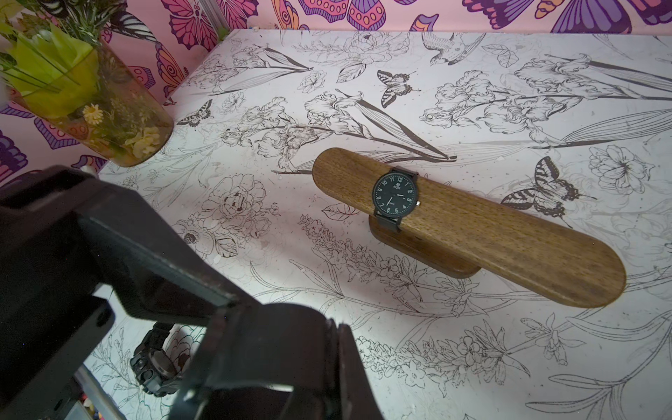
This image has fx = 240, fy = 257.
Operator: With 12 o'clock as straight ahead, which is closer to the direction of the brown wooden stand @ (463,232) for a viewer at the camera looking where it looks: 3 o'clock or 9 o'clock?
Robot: 3 o'clock
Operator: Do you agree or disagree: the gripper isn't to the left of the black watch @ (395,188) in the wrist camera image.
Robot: disagree
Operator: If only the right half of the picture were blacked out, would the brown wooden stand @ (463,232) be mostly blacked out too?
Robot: yes
